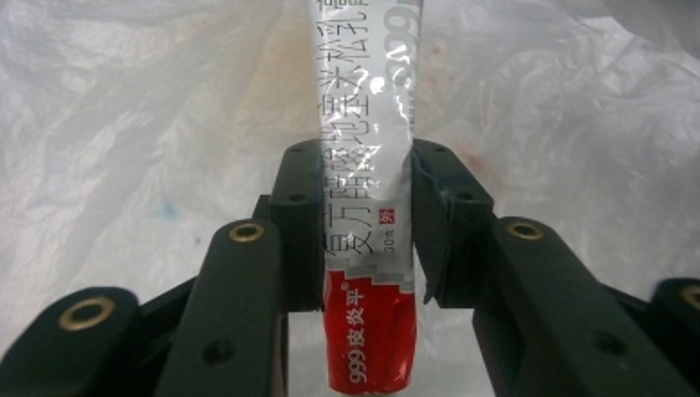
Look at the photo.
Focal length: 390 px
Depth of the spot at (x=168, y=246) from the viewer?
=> 16.5 centimetres
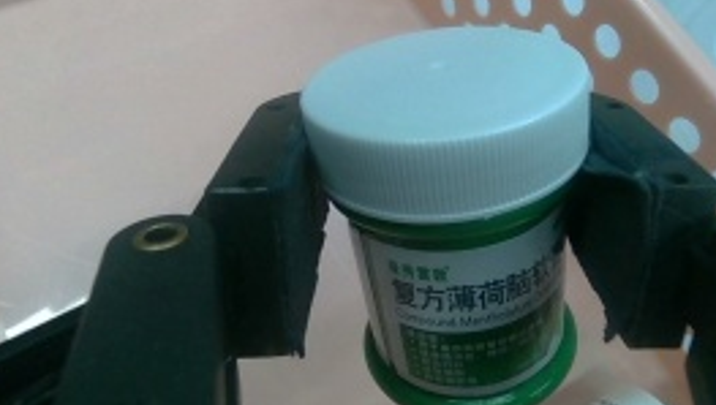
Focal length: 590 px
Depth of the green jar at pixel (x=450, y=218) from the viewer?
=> 7.1 centimetres
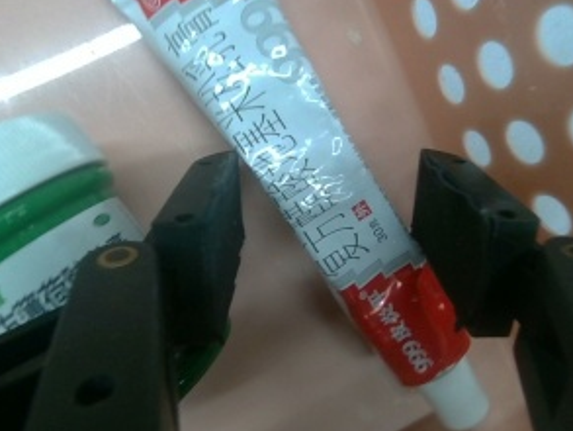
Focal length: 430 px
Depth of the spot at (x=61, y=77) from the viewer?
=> 10.0 centimetres
